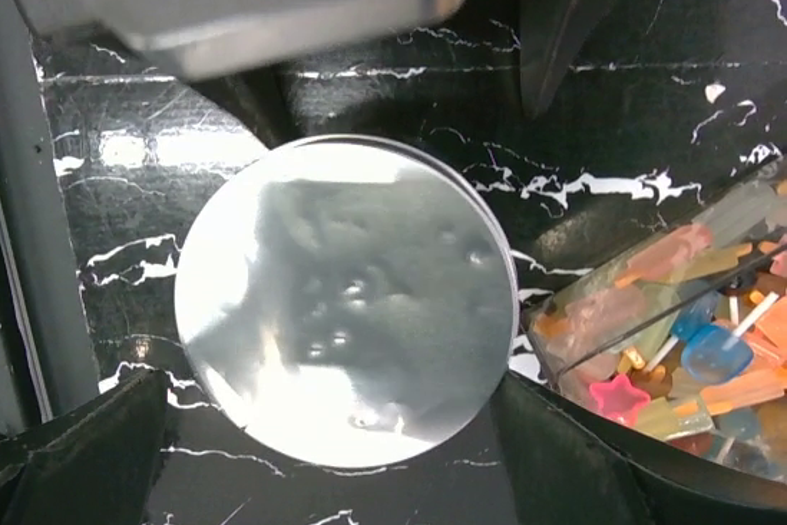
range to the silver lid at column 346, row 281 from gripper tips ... 0.03 meters.
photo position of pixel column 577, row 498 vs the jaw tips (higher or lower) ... Lower.
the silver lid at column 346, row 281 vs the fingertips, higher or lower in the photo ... Higher.
